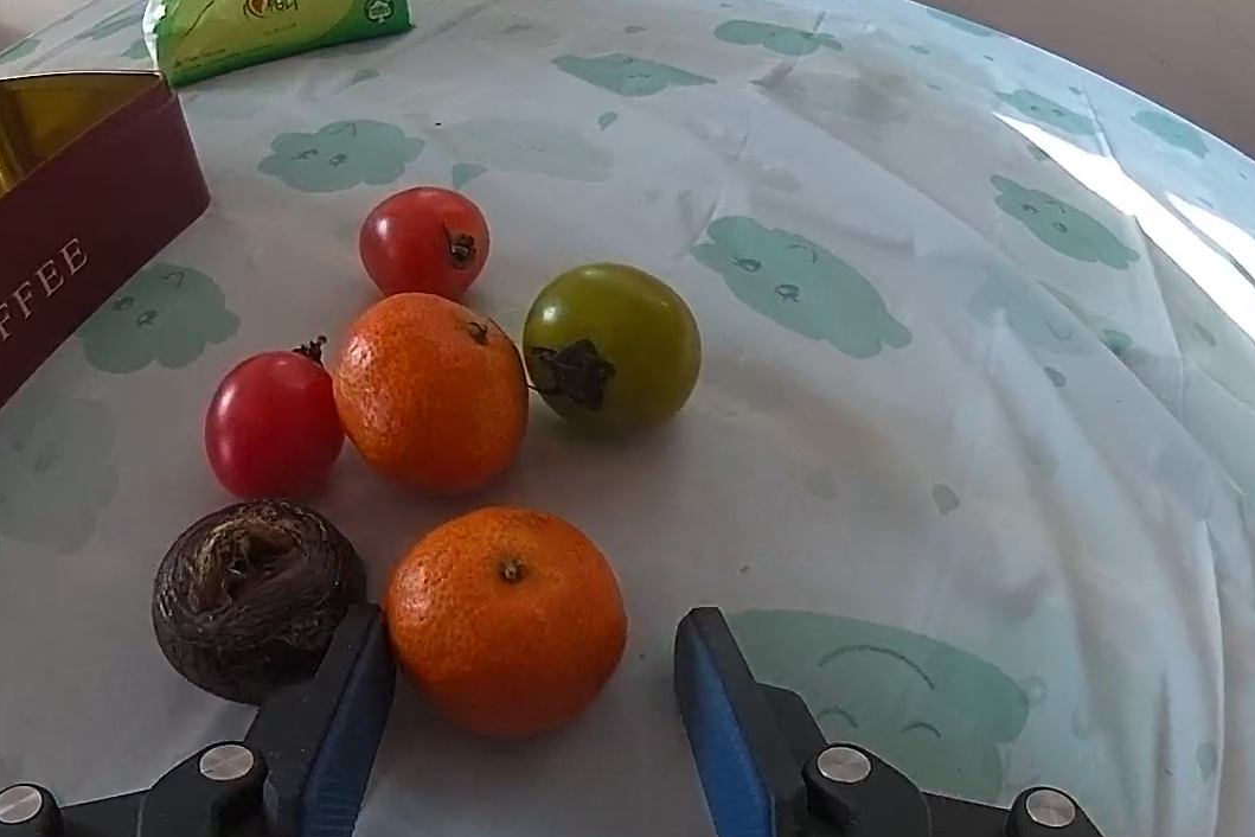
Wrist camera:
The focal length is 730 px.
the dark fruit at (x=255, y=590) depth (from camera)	4.0 inches
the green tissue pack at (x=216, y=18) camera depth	9.6 inches
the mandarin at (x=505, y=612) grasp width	1.2 inches
